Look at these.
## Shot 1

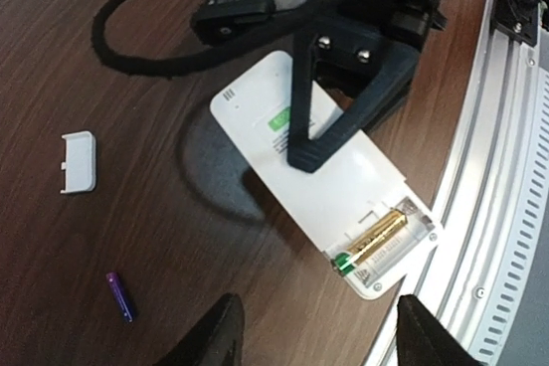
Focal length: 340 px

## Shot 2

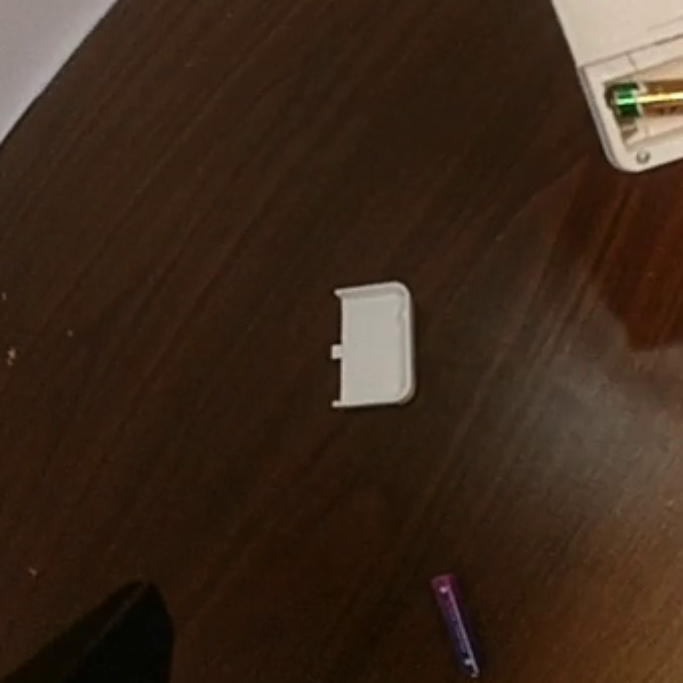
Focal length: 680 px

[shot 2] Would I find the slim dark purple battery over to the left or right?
Right
